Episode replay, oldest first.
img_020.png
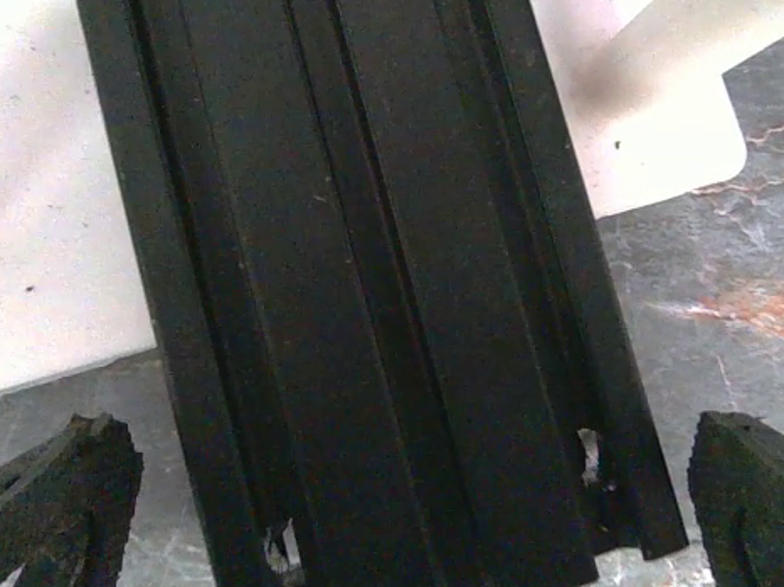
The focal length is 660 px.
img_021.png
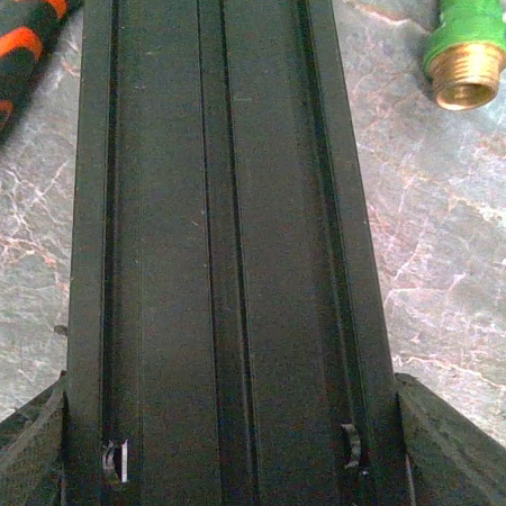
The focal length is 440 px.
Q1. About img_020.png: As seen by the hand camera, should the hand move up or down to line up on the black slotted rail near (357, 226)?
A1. Move the hand up.

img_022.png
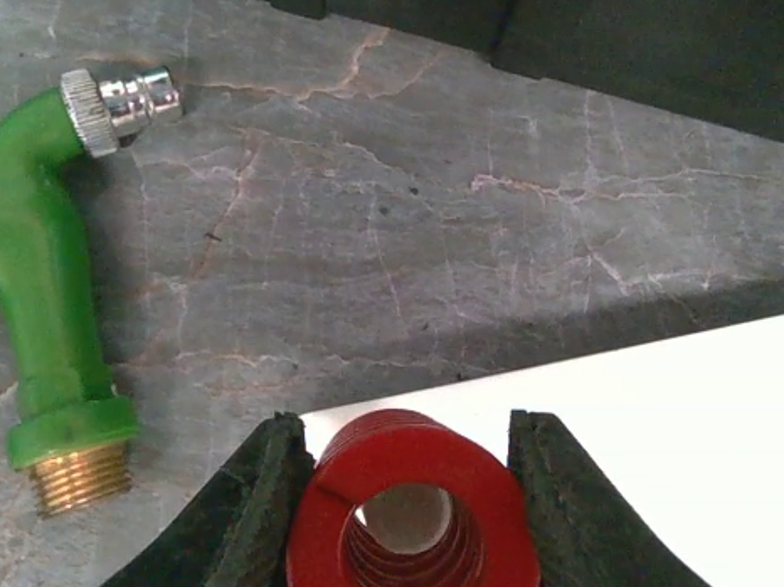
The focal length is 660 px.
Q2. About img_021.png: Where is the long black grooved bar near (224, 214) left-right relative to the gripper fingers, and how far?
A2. For the long black grooved bar near (224, 214): 0.5 cm to the left.

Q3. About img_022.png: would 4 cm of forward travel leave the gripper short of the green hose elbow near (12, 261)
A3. yes

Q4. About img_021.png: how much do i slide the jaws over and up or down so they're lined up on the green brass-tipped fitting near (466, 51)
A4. Approximately 7.1 cm to the right and 7.3 cm up.

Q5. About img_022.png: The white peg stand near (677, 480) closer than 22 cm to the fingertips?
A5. yes

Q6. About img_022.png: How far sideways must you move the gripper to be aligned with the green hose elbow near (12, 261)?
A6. 9.6 cm to the left.

